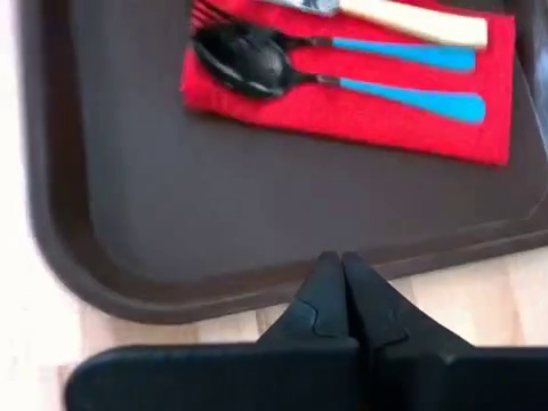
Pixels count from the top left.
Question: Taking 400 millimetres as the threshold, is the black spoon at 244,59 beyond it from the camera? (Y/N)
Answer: N.

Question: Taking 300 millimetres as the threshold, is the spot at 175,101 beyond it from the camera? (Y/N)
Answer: N.

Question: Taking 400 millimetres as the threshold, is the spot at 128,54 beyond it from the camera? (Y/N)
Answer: N.

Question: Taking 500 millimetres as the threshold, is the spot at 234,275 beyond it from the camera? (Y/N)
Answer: N.

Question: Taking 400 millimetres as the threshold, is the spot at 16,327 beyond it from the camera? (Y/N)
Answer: N.

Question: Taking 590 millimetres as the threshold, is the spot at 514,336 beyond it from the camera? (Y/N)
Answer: N.

